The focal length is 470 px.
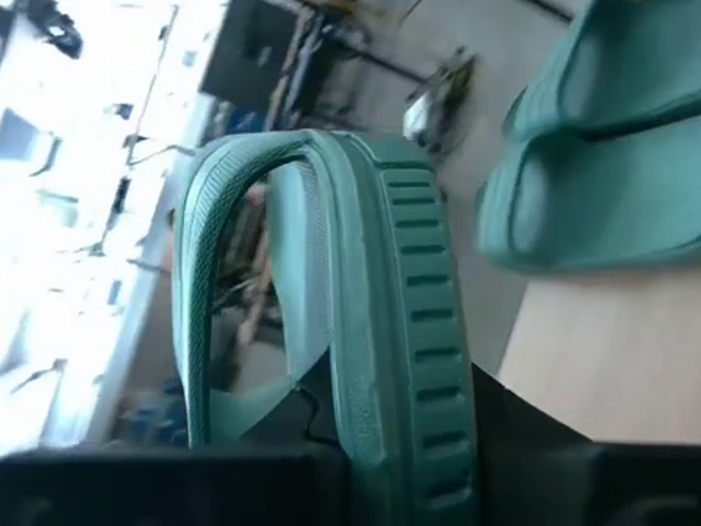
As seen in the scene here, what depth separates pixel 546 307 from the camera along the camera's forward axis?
1.268 feet

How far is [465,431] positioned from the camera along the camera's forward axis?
65 millimetres

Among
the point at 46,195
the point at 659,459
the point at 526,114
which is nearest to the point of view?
the point at 659,459

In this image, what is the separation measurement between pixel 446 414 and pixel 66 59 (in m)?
4.280

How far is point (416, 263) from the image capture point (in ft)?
0.254

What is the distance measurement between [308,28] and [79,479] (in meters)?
3.152

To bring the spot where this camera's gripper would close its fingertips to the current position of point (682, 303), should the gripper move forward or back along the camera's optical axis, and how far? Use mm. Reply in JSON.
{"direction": "forward", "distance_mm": 170}

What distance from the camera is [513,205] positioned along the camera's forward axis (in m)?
0.370

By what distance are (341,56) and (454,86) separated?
2.394ft

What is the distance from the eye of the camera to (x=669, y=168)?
0.918 ft

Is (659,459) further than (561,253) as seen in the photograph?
No

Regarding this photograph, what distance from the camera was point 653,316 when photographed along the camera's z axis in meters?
0.294

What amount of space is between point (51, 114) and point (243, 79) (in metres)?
1.704

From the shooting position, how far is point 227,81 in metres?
2.818

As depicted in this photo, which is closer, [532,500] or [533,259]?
[532,500]

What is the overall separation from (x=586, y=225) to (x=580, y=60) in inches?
4.98

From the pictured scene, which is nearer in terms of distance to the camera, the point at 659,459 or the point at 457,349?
the point at 659,459

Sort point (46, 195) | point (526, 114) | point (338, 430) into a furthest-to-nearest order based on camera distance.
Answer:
1. point (46, 195)
2. point (526, 114)
3. point (338, 430)

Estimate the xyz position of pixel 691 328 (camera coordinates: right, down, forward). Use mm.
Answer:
(193, 37, 270)

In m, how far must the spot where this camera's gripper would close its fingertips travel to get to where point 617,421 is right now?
0.255

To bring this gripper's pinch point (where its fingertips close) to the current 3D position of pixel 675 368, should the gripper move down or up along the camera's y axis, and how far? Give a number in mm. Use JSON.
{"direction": "down", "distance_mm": 40}

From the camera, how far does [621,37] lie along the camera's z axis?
34.9 centimetres

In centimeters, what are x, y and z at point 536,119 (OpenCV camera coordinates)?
(14.4, -11.2, 37.0)

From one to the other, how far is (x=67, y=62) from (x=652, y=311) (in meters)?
4.188

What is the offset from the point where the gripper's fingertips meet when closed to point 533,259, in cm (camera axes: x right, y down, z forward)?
(13.5, -2.3, 26.2)

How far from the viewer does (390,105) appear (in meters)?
3.669

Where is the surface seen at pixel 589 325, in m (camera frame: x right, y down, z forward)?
(0.170, 0.044, 0.340)
